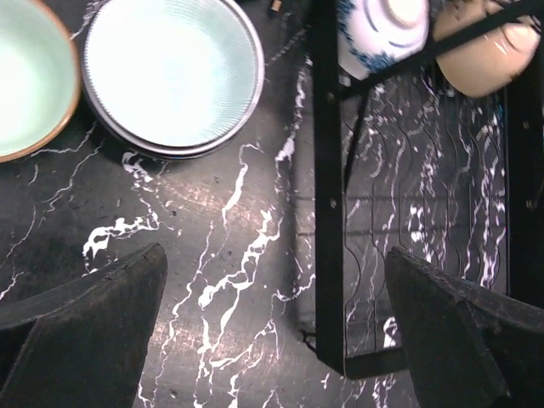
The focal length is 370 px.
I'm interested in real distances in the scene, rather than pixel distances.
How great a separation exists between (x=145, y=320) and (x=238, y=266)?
228mm

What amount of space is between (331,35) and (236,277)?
0.24 metres

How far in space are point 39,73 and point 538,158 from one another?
0.51 m

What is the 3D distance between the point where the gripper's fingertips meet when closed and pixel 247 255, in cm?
21.1

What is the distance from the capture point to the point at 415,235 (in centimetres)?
43.2

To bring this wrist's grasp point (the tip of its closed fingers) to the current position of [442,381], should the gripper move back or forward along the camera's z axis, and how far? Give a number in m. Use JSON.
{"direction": "back", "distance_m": 0.054}

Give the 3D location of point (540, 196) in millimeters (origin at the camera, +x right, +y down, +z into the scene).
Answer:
(315, -8, 419)

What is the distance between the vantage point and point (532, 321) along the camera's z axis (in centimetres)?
7.0

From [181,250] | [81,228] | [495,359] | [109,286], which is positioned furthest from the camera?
[181,250]

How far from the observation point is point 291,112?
378 millimetres

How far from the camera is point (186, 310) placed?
33.4 centimetres

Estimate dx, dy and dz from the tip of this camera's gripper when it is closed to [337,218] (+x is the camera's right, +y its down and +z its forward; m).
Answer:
(0.055, -0.006, 0.164)

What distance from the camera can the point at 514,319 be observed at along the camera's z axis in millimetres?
72

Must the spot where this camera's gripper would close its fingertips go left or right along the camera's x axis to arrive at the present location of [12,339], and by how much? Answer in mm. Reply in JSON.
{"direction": "left", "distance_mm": 47}

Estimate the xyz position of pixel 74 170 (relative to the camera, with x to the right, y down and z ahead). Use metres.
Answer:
(-0.162, -0.028, 0.304)

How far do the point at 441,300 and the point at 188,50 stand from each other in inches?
8.76

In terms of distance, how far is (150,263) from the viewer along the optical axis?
131 mm

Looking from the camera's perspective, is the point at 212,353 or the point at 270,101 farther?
the point at 270,101

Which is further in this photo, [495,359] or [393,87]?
[393,87]

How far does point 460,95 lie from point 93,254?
458 mm

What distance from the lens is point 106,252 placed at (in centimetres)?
31.2

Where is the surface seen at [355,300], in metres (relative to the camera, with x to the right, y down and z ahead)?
(0.092, 0.106, 0.399)

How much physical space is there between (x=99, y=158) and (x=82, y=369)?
0.26m

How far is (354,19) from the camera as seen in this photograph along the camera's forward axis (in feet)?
1.09

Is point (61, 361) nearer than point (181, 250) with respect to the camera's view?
Yes

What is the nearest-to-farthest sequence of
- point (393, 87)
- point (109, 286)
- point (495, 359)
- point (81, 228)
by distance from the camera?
point (495, 359) → point (109, 286) → point (81, 228) → point (393, 87)

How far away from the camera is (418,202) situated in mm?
436
